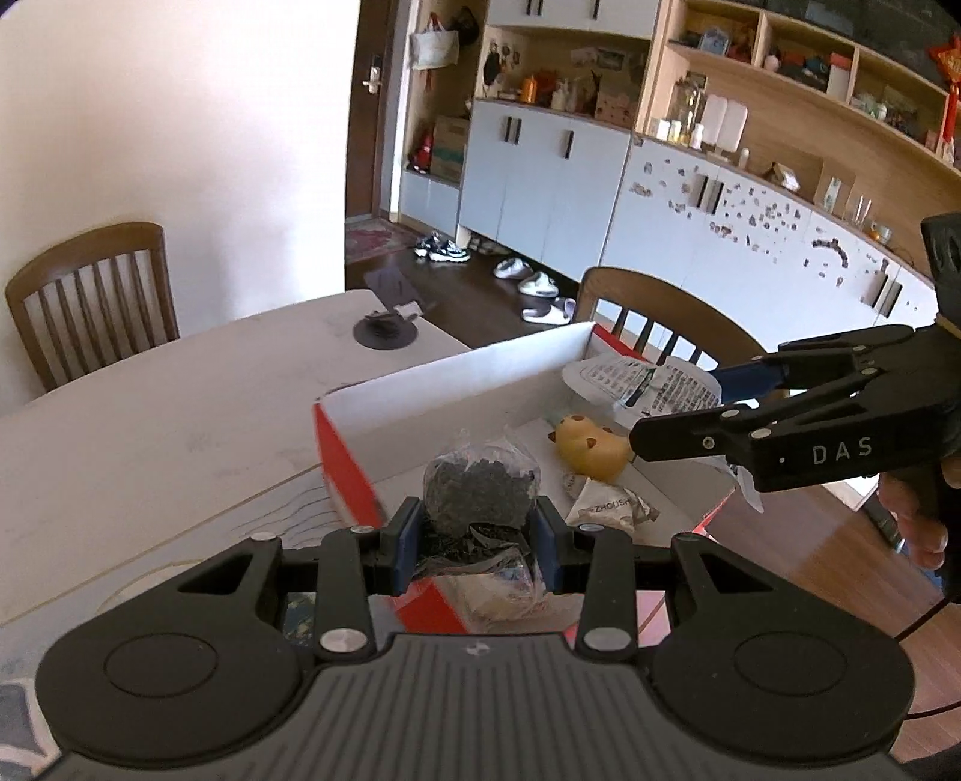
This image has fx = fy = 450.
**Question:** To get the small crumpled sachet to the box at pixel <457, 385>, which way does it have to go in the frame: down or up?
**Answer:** Up.

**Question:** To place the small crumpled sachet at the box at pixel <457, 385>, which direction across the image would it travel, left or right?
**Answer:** Left.

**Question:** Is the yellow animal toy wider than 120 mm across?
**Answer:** Nope.

